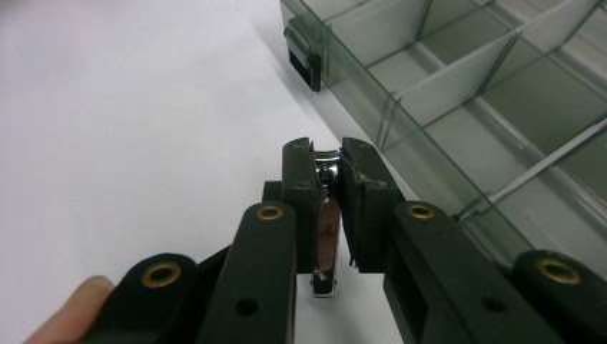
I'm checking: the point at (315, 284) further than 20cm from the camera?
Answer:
No.
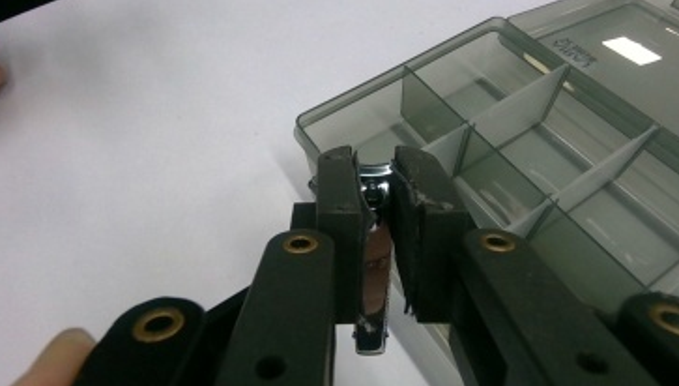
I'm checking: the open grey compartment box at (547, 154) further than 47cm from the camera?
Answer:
No.
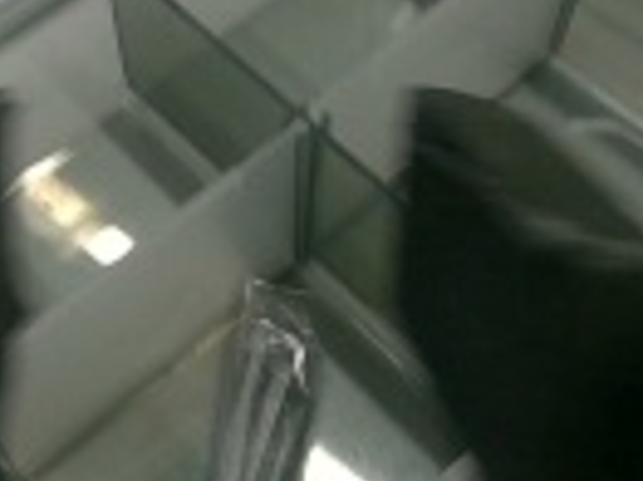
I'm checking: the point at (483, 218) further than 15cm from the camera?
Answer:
No.
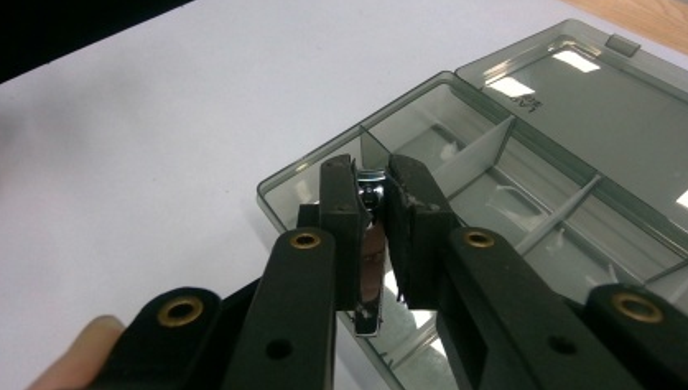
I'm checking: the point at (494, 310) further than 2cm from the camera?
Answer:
Yes.
